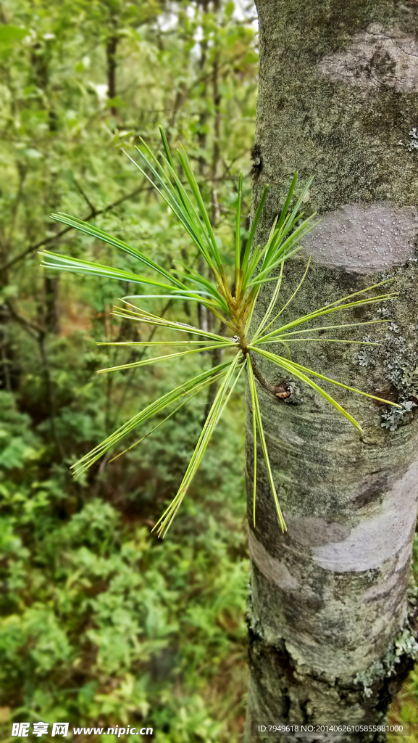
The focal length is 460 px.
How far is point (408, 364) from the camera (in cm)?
19.5
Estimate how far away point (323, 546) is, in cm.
22.4
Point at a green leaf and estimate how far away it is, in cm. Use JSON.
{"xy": [201, 444], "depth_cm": 18.6}
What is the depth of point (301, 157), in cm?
18.4
